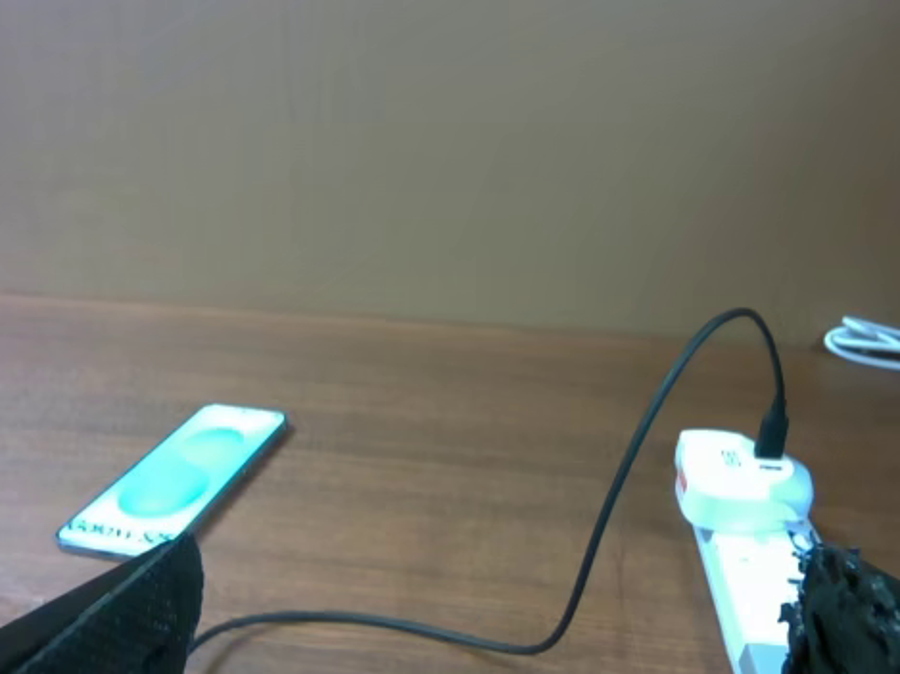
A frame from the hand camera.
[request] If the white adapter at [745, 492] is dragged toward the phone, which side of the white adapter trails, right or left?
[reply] Right.
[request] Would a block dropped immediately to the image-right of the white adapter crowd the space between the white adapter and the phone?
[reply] No.
